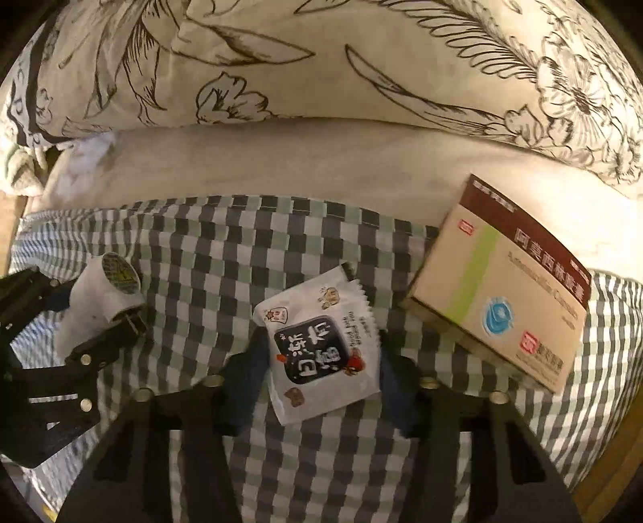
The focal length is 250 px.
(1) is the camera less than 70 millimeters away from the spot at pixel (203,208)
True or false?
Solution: False.
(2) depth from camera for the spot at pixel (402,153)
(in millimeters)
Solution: Around 129 millimeters.
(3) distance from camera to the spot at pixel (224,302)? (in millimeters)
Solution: Around 117 millimeters.
